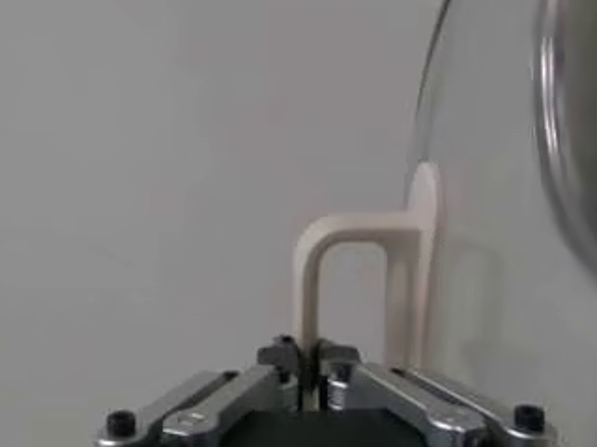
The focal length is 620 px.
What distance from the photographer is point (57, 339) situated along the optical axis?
0.616 meters

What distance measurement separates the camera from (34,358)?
62.2 cm

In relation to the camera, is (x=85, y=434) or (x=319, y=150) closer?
(x=319, y=150)

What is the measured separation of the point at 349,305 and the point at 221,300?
0.409 feet

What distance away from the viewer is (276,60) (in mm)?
545

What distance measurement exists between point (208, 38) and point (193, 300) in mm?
250

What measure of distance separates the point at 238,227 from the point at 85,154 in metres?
0.159

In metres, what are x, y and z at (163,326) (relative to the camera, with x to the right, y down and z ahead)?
(-0.136, 0.103, 0.613)

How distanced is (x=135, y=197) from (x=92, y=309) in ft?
0.412

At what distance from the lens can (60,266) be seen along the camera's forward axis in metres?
0.595

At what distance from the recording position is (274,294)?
1.979ft

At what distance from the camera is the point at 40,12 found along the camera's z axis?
1.742ft

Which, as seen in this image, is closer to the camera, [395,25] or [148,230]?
[395,25]

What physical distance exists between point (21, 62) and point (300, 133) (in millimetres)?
262

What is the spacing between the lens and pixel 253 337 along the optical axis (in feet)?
2.020

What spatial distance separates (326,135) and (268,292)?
0.533 ft

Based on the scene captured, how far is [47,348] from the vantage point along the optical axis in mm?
619

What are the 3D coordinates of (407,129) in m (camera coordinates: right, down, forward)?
(0.098, -0.085, 0.561)

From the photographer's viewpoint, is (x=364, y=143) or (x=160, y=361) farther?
(x=160, y=361)

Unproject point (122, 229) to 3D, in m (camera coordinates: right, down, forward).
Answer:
(-0.170, 0.005, 0.586)

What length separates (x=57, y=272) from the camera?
1.958 ft
